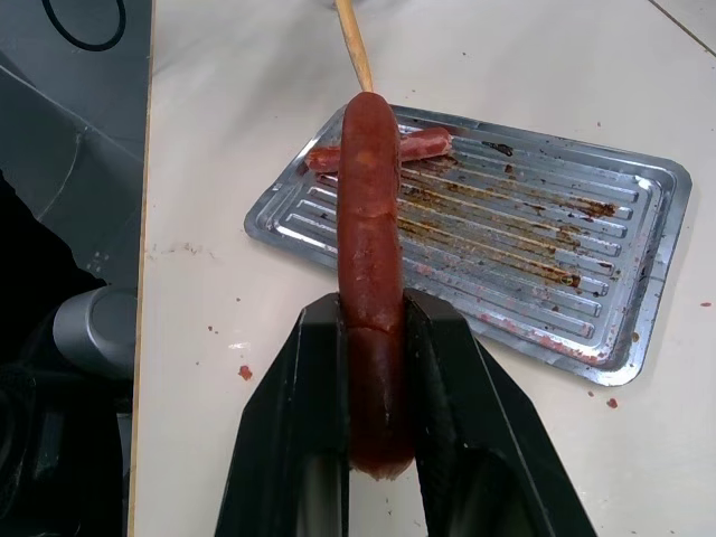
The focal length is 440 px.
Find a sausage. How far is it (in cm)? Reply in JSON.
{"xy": [369, 170], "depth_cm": 9.6}
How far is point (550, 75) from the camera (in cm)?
30.7
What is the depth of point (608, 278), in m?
0.22
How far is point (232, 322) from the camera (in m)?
0.26
